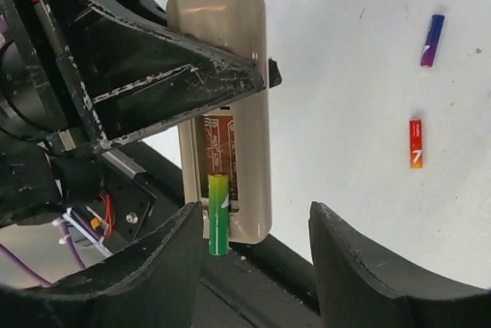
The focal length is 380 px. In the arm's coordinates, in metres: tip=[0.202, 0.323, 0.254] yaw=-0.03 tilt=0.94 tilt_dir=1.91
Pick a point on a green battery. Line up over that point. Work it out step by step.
Green battery: at (218, 182)
Going straight down, the gripper lands at: (367, 178)
Gap right in the picture ≈ -0.036 m
Gap up in the picture ≈ 0.009 m
Picture right, in the arm's axes = (cos(yaw), sin(yaw)) = (cos(-0.03), sin(-0.03)) = (1.000, -0.030)
Picture up, in the arm's axes = (-sin(yaw), cos(yaw)) = (0.030, 1.000)
Move = gap right * picture right + gap up * picture up = -0.036 * (1.000, -0.030) + 0.009 * (0.030, 1.000) = (-0.036, 0.010) m
New position = tip + move = (0.202, 0.323) + (-0.036, 0.010) = (0.166, 0.333) m
Distance to move = sqrt((-0.036)^2 + 0.010^2) = 0.037 m
Lined up already (within 0.02 m)? 0.037 >= 0.02, so no
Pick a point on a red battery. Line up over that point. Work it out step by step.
Red battery: at (416, 134)
Going straight down, the gripper lands at: (367, 178)
Gap right in the picture ≈ 0.044 m
Gap up in the picture ≈ 0.040 m
Picture right, in the arm's axes = (cos(yaw), sin(yaw)) = (cos(-0.03), sin(-0.03)) = (1.000, -0.030)
Picture up, in the arm's axes = (-sin(yaw), cos(yaw)) = (0.030, 1.000)
Move = gap right * picture right + gap up * picture up = 0.044 * (1.000, -0.030) + 0.040 * (0.030, 1.000) = (0.045, 0.039) m
New position = tip + move = (0.202, 0.323) + (0.045, 0.039) = (0.247, 0.362) m
Distance to move = sqrt(0.045^2 + 0.039^2) = 0.060 m
Lined up already (within 0.02 m)? 0.060 >= 0.02, so no
